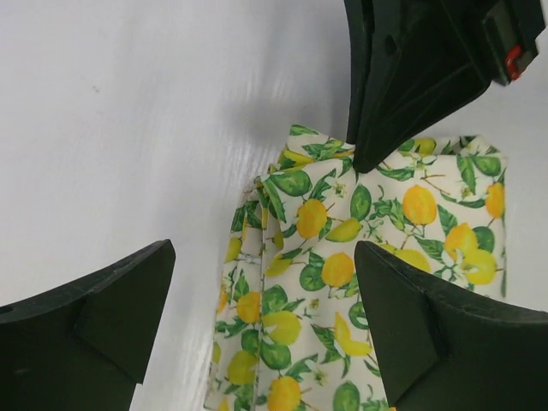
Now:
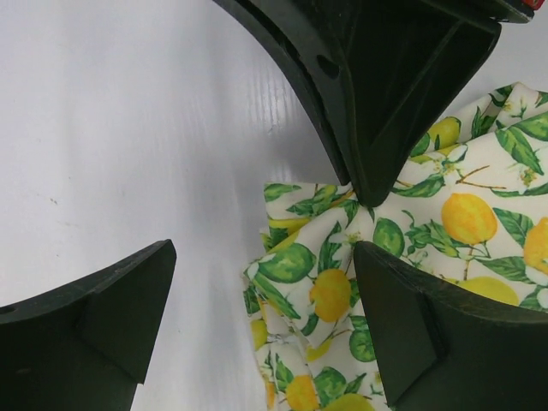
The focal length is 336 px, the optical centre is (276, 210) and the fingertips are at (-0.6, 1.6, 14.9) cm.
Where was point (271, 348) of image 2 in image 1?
[238, 264]
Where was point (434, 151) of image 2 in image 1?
[415, 152]
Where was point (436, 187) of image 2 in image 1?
[407, 176]
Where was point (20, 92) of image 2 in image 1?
out of view
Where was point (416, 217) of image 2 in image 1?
[385, 193]
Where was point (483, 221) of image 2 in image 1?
[428, 210]
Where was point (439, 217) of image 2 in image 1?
[402, 198]
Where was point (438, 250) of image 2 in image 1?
[392, 222]
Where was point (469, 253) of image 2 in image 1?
[411, 230]
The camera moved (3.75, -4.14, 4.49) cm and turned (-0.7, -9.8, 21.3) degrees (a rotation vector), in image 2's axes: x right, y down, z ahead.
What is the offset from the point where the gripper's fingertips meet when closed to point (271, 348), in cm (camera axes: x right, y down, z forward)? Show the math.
Same point in image 1: (238, 264)
Lens distortion: small
Corrected for the turn = (238, 264) rotated by (0.7, 9.8, -21.3) degrees = (316, 259)
Disparity in y = 259 - 348 = -89 px
Pixels from centre = 259 - 210 = 49 px
Depth = (focal length · move down - pixels from centre · move ahead) / disparity = (336 · (-4.14) - 49 · 4.49) / (-89) = (-1391.04 - 220.01) / (-89) = -1611.05 / (-89) = 18.1 cm
Right of the camera = (x - centre x) · depth / focal length = (271 - 276) · 18.1 / 336 = -0.3 cm
Down from the camera = (y - centre y) · depth / focal length = (348 - 210) · 18.1 / 336 = 7.4 cm
From the fingertips = (right, down, depth) - fingertips = (-0.3, 7.4, 18.1) - (-0.6, 1.6, 14.9) = (0.3, 5.8, 3.2) cm
Between the fingers? no
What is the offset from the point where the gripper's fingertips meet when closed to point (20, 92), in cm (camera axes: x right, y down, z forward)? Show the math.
Same point in image 1: out of view, so can't triangulate
Depth by eye ≈ 22.8 cm
Right of the camera ≈ -17.6 cm
Down from the camera ≈ -8.1 cm
From the fingertips = (right, down, depth) - fingertips = (-17.6, -8.1, 22.8) - (-0.6, 1.6, 14.9) = (-17.0, -9.7, 7.9) cm
Between the fingers? no
